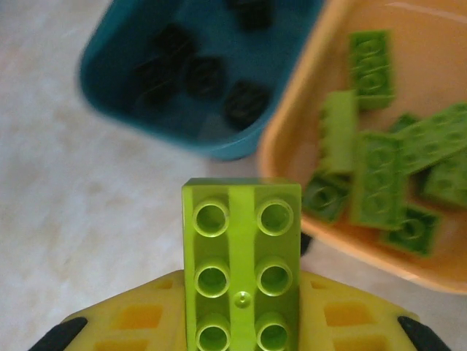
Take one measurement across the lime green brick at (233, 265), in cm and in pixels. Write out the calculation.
Real size ≈ 3.0 cm
Endpoints: (184, 265), (298, 265)
Size in pixels = 298 − 184 = 114 px
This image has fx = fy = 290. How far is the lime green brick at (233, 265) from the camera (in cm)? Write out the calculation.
Distance from the camera = focal length × real size ÷ size in pixels = 290 × 3.0 ÷ 114 = 7.6 cm
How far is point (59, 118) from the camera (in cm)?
29.3
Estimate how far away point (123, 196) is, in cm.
26.0
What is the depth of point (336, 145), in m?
0.207
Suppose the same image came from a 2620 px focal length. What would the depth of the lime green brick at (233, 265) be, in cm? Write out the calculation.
Distance from the camera = focal length × real size ÷ size in pixels = 2620 × 3.0 ÷ 114 = 68.9 cm
